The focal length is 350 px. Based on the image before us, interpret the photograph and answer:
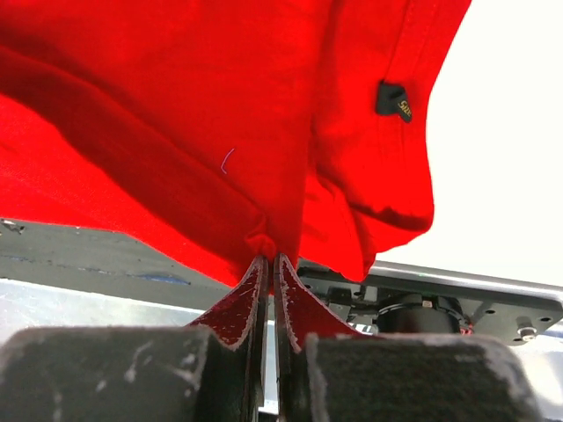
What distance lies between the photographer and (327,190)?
0.188 m

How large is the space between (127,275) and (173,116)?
20.6cm

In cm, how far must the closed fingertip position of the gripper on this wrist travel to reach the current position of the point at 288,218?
3.6

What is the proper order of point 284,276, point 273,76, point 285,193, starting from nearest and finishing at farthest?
point 284,276 < point 273,76 < point 285,193

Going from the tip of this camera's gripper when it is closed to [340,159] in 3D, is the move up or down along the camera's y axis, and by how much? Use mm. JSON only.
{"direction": "up", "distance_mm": 48}

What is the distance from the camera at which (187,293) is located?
0.329m

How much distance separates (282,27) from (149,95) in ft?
0.239

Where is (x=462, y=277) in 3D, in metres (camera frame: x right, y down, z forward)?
(0.132, 0.046, 0.249)

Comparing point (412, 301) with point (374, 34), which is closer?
point (374, 34)

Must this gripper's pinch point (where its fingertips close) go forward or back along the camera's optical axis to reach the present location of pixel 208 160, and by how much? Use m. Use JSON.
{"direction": "forward", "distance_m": 0.031}

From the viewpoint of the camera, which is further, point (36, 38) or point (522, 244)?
point (522, 244)

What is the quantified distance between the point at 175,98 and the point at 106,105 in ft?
0.120

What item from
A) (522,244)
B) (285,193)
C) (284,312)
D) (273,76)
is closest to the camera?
(284,312)

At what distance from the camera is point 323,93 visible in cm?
15.4

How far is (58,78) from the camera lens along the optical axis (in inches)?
6.36

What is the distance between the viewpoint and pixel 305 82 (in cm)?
14.7

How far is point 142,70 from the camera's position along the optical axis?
15.6cm

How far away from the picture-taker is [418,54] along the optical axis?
0.134 meters

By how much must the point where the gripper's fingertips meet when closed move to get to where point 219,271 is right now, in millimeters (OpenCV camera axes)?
(-30, 11, 39)

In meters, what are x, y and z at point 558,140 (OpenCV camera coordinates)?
(0.127, -0.034, 0.157)

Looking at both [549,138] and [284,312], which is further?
[549,138]

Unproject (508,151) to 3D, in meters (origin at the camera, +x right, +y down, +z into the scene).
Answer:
(0.111, -0.030, 0.166)

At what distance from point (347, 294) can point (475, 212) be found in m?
0.121

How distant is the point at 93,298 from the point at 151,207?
256mm

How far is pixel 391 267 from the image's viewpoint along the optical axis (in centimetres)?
25.5

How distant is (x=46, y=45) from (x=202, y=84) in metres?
0.073

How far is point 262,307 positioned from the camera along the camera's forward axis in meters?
0.092
